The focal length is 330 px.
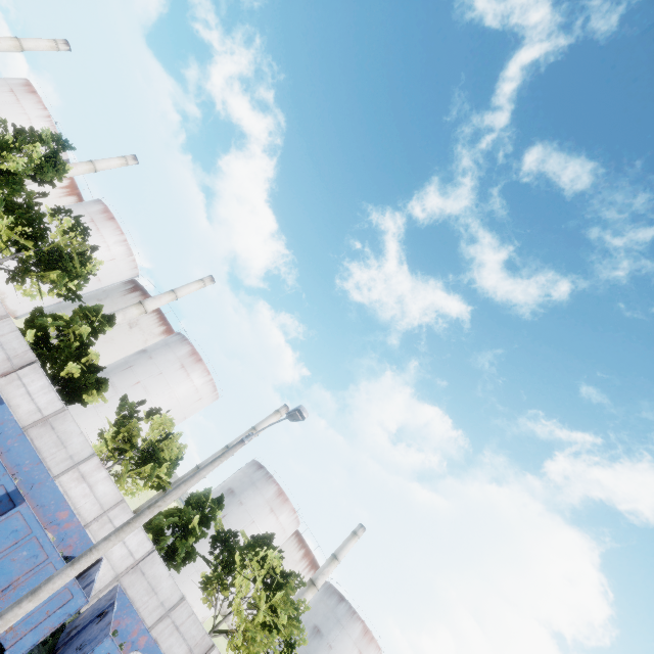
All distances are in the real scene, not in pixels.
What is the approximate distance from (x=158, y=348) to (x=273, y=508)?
29263 mm

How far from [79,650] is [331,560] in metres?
48.9

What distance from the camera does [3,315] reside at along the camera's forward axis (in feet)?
56.7

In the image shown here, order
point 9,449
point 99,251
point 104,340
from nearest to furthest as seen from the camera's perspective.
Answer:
point 9,449
point 99,251
point 104,340

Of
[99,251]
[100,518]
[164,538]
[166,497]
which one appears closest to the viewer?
[166,497]

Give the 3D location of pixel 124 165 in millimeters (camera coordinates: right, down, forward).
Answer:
(-33264, -26561, 53625)

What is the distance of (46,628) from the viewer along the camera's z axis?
10.3m

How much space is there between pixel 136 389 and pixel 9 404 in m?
30.3

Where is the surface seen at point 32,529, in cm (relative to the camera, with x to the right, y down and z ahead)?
(-966, 664, 1071)

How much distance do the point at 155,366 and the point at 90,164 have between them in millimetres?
33326

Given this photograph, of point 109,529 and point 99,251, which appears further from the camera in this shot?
point 99,251

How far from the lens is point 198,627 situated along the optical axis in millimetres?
17406

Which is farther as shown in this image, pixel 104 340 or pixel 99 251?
pixel 104 340

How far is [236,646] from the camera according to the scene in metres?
21.4

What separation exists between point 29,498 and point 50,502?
803 millimetres

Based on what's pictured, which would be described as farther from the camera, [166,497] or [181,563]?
[181,563]

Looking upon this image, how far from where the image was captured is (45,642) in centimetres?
1201

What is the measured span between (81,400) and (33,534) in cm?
1400

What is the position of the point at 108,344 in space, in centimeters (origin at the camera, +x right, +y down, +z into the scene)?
(-5121, 420, 7675)

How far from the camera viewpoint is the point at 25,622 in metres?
10.1

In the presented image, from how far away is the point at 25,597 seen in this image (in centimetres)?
834

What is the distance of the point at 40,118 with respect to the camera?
161 feet

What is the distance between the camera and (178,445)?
2212cm
